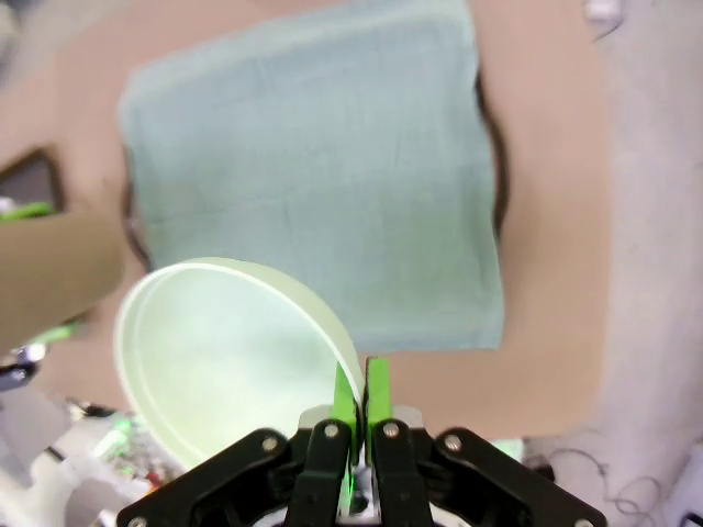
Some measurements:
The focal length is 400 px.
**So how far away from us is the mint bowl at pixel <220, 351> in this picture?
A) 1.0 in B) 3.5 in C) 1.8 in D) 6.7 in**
D

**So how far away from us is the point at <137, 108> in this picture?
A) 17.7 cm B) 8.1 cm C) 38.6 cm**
C

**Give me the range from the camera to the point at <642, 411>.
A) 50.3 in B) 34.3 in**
A

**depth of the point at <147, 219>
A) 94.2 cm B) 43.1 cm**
B

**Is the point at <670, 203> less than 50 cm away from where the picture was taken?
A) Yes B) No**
B

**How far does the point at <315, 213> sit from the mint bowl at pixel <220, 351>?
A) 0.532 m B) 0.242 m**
B

